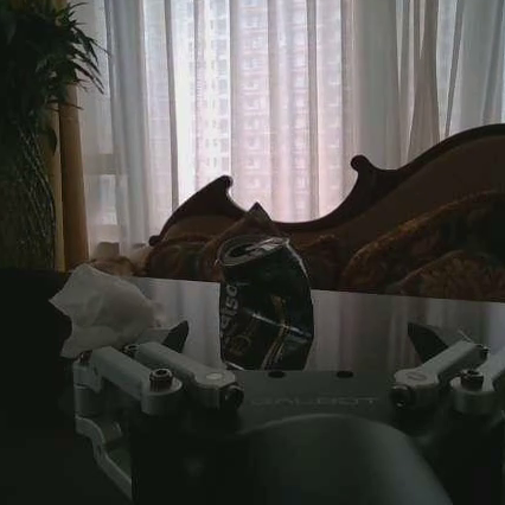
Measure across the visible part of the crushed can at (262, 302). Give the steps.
Physical size ~ 6.5 cm
Edges: (220, 304), (311, 300)
Size in pixels = sqrt((311 - 220)**2 + (304 - 300)**2) = 91 px
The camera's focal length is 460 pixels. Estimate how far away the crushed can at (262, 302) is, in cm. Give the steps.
Distance from the camera = focal length * physical size / size in pixels = 460 * 6.5 / 91 = 32.9 cm
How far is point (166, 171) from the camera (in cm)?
261.3
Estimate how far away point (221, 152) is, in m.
2.502
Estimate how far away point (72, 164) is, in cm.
266.5
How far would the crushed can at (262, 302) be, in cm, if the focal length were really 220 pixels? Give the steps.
Distance from the camera = focal length * physical size / size in pixels = 220 * 6.5 / 91 = 15.7 cm
